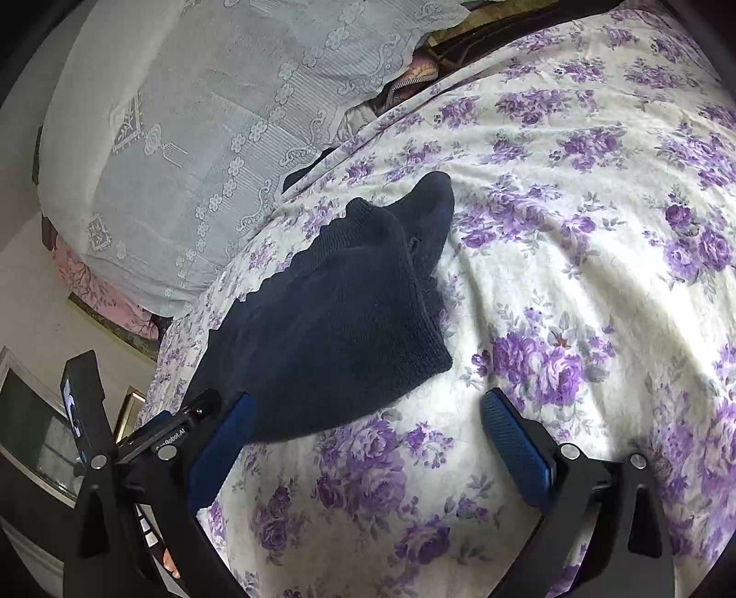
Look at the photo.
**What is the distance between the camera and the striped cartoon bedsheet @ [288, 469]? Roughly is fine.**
no striped cartoon bedsheet visible

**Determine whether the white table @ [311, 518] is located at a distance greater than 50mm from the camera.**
no white table in view

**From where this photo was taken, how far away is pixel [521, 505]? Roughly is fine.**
66mm

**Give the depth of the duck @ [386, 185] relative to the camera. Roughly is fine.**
not in view

